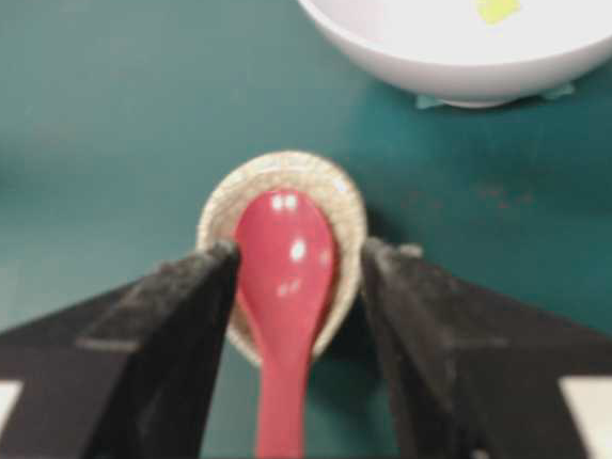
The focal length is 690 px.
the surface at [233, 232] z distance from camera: 270 millimeters
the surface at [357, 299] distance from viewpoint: 267 millimeters
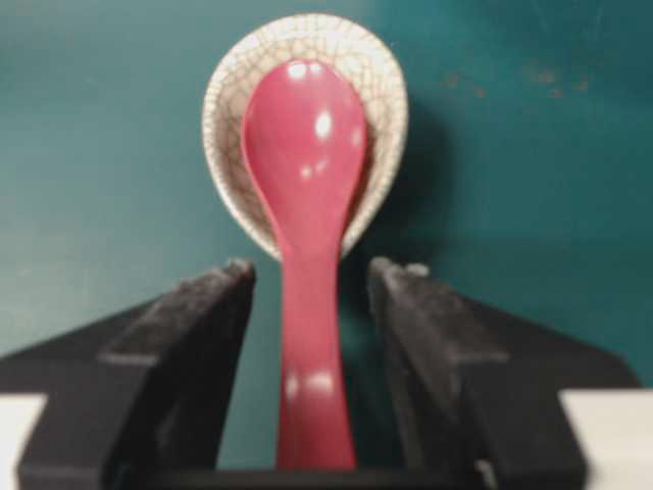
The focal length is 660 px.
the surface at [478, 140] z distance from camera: 226 millimeters
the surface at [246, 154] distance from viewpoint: 203 millimeters
